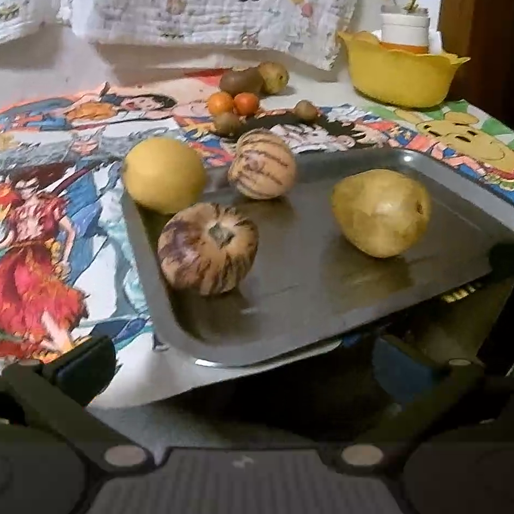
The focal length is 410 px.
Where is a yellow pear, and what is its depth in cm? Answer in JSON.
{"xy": [380, 212], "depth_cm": 23.2}
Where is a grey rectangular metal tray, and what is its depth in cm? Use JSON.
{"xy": [295, 288], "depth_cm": 23.3}
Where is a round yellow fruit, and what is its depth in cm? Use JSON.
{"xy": [164, 182], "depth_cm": 26.9}
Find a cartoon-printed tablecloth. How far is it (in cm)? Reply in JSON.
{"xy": [12, 255], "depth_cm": 24.7}
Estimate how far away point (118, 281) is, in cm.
23.3
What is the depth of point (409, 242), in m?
0.24
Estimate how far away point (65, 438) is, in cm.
6.2
